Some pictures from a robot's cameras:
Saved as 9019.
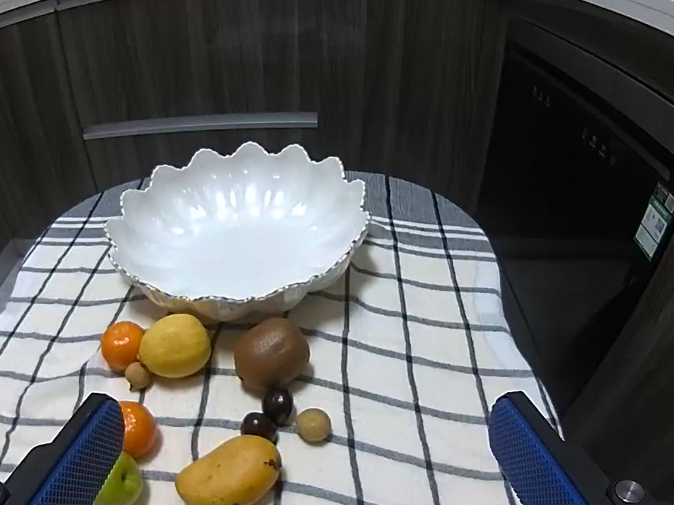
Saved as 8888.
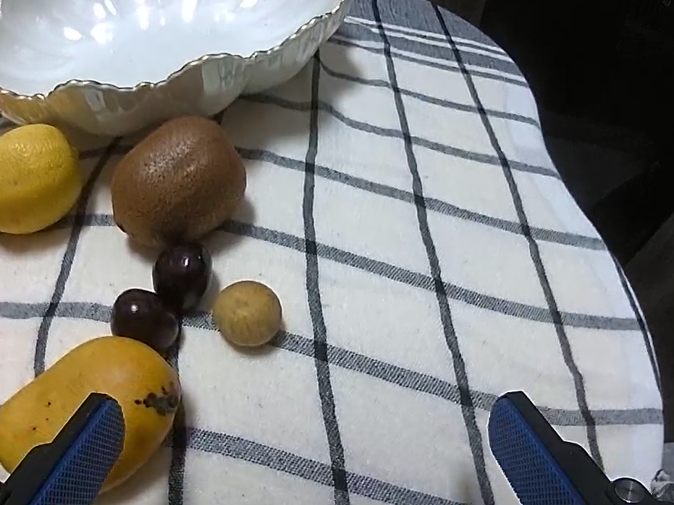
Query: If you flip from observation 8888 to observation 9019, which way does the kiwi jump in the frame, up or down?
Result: down
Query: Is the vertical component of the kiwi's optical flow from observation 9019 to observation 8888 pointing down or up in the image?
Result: up
